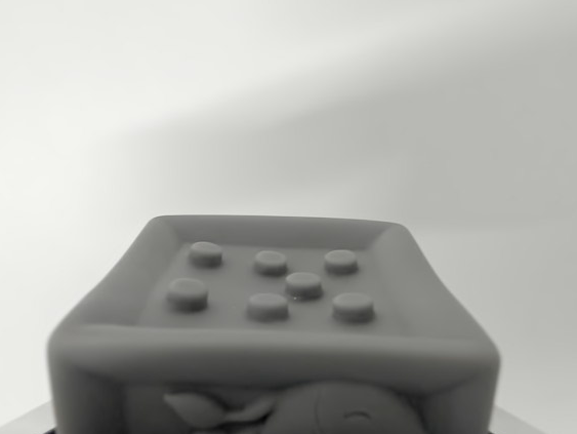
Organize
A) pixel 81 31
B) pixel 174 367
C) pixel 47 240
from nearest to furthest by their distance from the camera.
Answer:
pixel 174 367, pixel 81 31, pixel 47 240

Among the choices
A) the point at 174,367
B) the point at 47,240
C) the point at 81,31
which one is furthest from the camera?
the point at 47,240

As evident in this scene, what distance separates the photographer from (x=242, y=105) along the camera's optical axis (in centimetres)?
19.4

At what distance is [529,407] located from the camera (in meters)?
0.230

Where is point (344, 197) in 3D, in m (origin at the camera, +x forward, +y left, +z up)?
(0.204, -0.022, 0.008)

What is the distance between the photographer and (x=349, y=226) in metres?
0.105

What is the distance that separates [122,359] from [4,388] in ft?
0.642

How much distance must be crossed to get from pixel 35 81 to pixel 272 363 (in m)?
0.168

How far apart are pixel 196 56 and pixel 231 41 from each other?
0.045 feet

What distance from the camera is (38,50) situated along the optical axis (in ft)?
0.618

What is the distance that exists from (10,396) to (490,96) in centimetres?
23.3

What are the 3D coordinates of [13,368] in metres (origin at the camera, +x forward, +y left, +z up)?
(0.221, 0.117, -0.065)

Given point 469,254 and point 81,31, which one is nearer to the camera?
point 81,31

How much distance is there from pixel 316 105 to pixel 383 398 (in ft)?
0.466

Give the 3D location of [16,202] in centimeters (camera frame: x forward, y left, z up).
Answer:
(20.3, 10.6, 0.6)

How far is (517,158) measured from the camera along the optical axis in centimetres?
20.1

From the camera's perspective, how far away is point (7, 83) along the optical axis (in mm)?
191

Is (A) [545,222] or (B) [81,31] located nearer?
(B) [81,31]

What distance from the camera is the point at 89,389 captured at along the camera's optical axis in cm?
6.8

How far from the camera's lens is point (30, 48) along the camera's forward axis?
0.617ft

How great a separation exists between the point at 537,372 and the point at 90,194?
201 millimetres

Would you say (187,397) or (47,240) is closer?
(187,397)

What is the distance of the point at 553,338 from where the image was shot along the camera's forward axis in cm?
22.1
